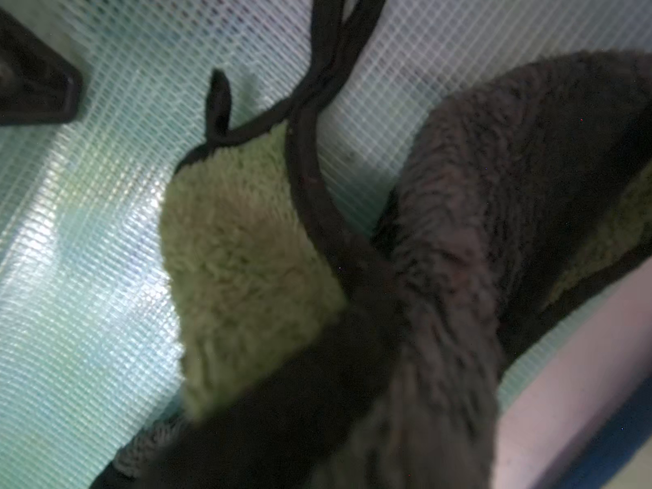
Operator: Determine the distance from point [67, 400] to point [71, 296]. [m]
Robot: They're about 0.038 m apart.
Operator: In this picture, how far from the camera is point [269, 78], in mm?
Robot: 83 mm.
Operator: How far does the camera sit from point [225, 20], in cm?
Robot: Approximately 8.1 cm.
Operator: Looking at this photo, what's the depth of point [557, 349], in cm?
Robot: The camera is 10.0 cm from point [557, 349].
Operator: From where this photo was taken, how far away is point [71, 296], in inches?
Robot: 3.7 in.
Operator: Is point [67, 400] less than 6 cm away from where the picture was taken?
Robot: No
